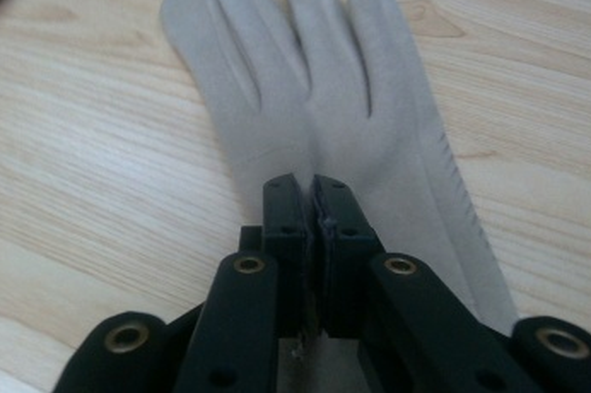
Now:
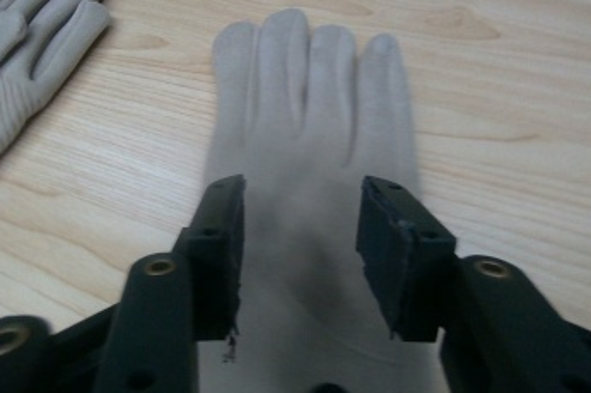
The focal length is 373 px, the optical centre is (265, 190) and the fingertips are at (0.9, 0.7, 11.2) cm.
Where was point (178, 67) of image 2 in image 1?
[85, 46]
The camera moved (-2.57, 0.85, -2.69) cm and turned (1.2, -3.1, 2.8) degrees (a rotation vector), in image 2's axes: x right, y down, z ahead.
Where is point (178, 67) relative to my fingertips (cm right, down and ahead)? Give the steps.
Same point in image 1: (85, 46)
Lens distortion: small
Corrected for the turn = (85, 46) rotated by (-1.2, 3.1, -2.8) degrees = (104, 66)
Shift in x = 104 - 178 = -74 px
Pixels from centre = 104 - 265 = -161 px
Depth = (focal length * move right - pixels from centre * move ahead) / shift = (373 * (-2.57) - (-161) * (-2.69)) / (-74) = (-958.61 - 433.09) / (-74) = -1391.7 / (-74) = 18.8 cm
Right of the camera = (x - centre x) * depth / focal length = (178 - 265) * 18.8 / 373 = -4.4 cm
Down from the camera = (y - centre y) * depth / focal length = (67 - 190) * 18.8 / 373 = -6.2 cm
Offset = (right, down, depth) - fingertips = (-4.4, -6.2, 18.8) - (0.9, 0.7, 11.2) = (-5.3, -6.9, 7.6) cm
Is that point where the fingertips would close? no
